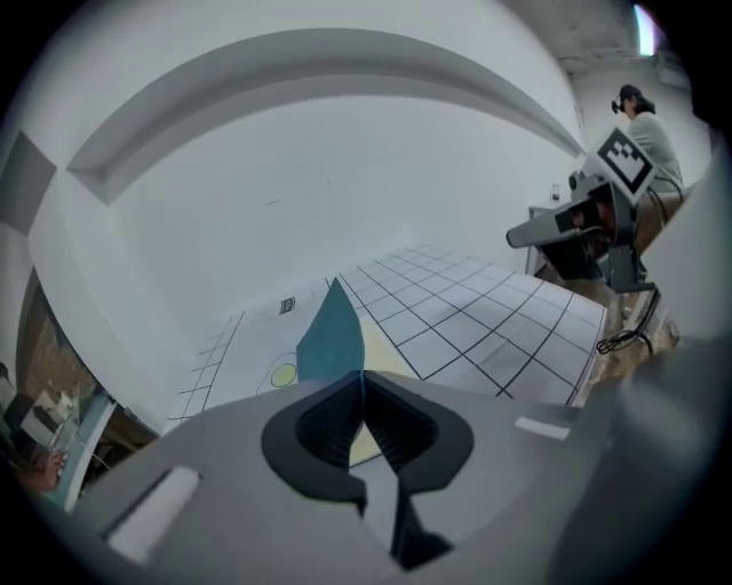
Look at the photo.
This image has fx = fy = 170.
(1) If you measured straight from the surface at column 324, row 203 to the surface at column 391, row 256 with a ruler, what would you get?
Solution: Approx. 28.0 cm.
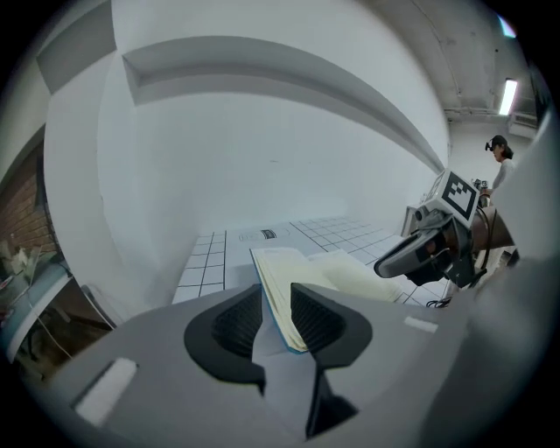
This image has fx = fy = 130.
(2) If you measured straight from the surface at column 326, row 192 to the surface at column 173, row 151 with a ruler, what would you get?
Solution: Approx. 68.7 cm.
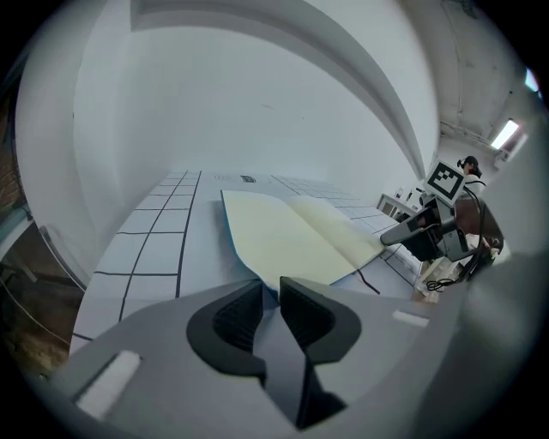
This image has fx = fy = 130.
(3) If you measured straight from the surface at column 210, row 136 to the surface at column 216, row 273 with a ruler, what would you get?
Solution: Approx. 45.6 cm.
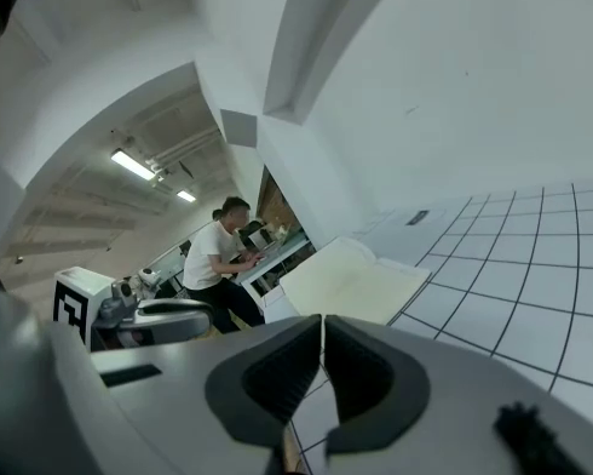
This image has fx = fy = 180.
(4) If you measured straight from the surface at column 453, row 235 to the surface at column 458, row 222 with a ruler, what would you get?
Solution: Approx. 5.2 cm.
